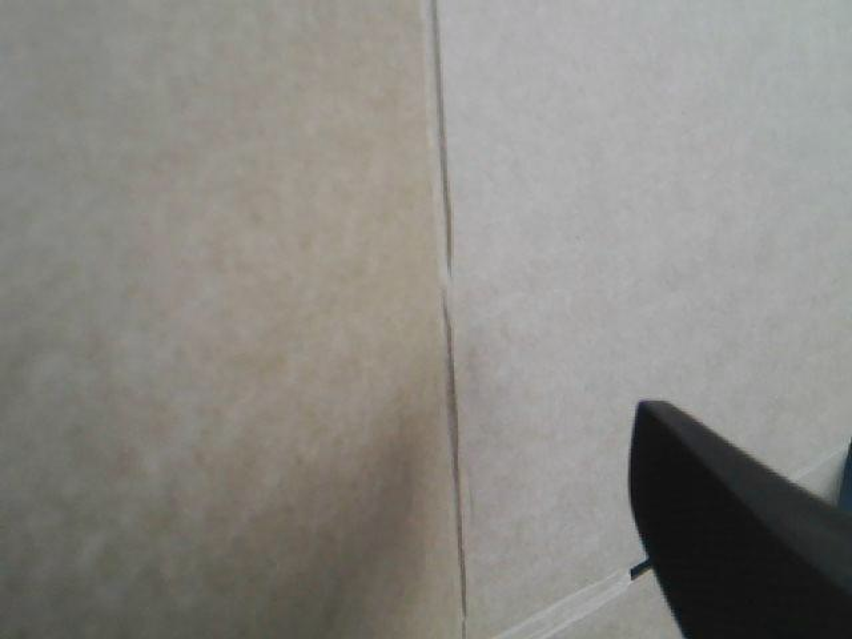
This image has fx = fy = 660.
Q1. How much approach distance remains between the fingertips and the board @ (639, 201)? Answer in inches. Reply in plain English.
A1. Still 2.4in.

Q2. Compute the x-y correction (tool frame, no approach) needed to point the gripper at the board @ (639, 201). Answer in inches. Reply in plain English.
A2. 2.1in to the right and 1.3in up should do it.

